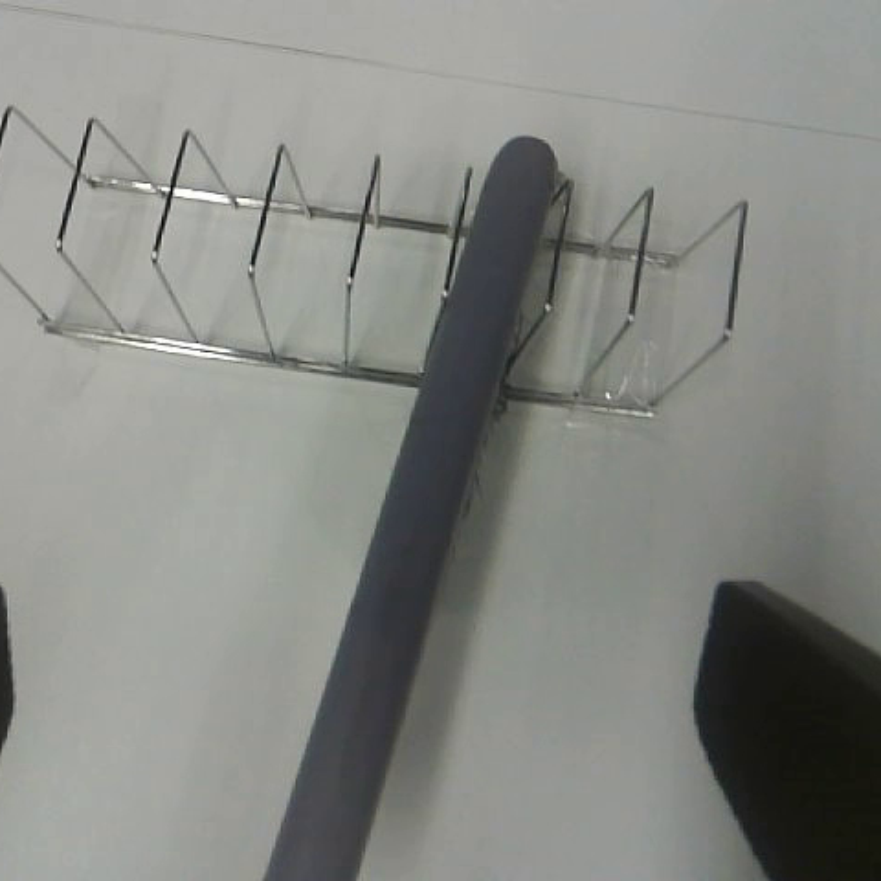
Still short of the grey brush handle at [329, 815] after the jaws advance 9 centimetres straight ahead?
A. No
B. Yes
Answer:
B
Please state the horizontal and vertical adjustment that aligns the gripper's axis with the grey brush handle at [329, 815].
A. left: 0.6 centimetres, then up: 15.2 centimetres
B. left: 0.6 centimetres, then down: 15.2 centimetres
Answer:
B
